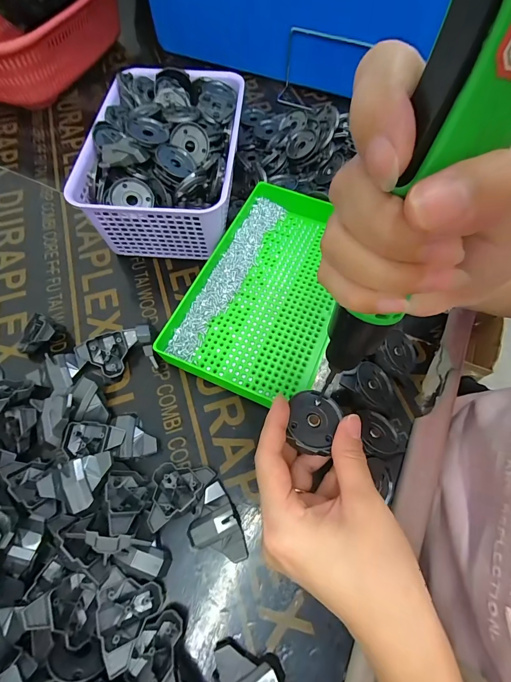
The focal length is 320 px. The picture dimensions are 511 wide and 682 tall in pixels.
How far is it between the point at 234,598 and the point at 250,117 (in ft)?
1.985

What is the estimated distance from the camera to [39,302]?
36.2cm

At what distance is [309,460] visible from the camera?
232mm

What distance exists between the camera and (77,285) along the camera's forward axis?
0.371m

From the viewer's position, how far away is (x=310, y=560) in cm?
16.7

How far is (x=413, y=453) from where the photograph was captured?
0.288 metres

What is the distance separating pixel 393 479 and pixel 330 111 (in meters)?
0.459

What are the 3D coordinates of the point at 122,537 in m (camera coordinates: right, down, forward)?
(-0.098, 0.144, 0.235)

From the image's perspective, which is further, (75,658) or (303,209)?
(303,209)

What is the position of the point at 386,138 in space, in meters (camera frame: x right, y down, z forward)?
(0.039, -0.060, 0.095)

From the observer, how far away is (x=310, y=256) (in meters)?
0.370

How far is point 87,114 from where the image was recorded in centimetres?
51.4

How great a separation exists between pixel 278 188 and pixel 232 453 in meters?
0.300

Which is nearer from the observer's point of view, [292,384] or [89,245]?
[292,384]

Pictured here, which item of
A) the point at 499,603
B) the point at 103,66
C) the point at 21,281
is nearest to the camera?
the point at 499,603

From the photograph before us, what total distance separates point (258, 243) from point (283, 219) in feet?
0.170

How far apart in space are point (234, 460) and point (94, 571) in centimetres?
12.9

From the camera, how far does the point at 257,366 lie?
1.036ft

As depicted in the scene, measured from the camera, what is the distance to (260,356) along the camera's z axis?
32.0 centimetres

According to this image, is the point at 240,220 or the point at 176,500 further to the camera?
the point at 240,220

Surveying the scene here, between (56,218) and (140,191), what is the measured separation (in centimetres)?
15.7

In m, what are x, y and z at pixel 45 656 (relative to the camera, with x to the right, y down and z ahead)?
(-0.137, 0.206, 0.210)

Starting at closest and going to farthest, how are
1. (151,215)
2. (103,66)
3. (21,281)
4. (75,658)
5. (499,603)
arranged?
(499,603) → (75,658) → (151,215) → (21,281) → (103,66)
